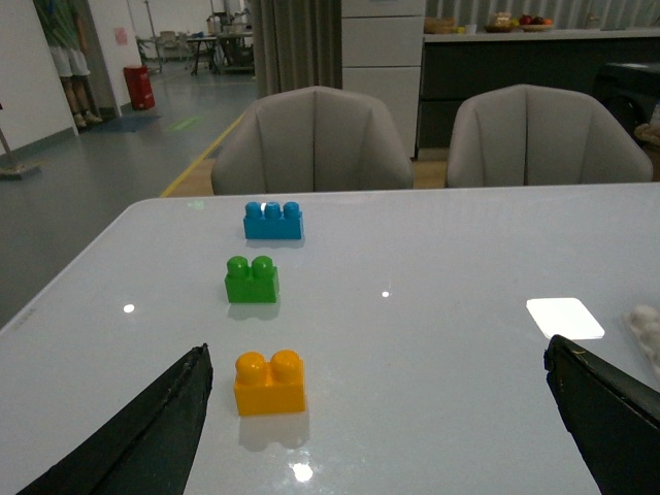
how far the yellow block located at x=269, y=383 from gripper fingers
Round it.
12 in.
